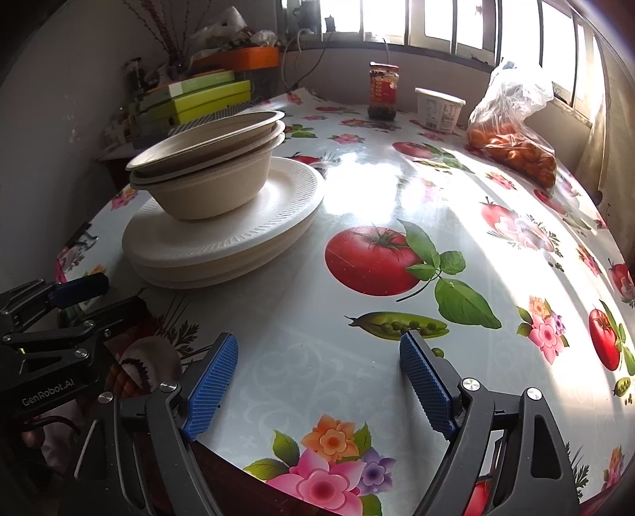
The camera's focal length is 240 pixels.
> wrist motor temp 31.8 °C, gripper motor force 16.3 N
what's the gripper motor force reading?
16.3 N
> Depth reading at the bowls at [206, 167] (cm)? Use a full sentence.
The bowls at [206, 167] has a depth from the camera of 12.4 centimeters.
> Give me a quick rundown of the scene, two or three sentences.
A table with a shiny fruit-and-flower print cover sits by a barred window with sun coming in. Stacked bowls and white plates are on the left, with a jar, a small white tub and a clear plastic bag of orange-brown items toward the back. An open gripper with blue ribbed pads is in the foreground.
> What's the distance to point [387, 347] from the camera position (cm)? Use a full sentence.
Point [387, 347] is at a depth of 11.9 centimeters.
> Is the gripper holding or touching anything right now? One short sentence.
No, the jaws are open with nothing between them.
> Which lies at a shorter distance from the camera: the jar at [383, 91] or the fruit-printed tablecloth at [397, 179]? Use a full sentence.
Comparing the jar at [383, 91] with the fruit-printed tablecloth at [397, 179], the nearer to the camera is the fruit-printed tablecloth.
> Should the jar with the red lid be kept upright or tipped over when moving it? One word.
Upright
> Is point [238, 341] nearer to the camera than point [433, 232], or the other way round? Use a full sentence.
In the comparison between point [433, 232] and point [238, 341], the closer to the camera is point [238, 341].
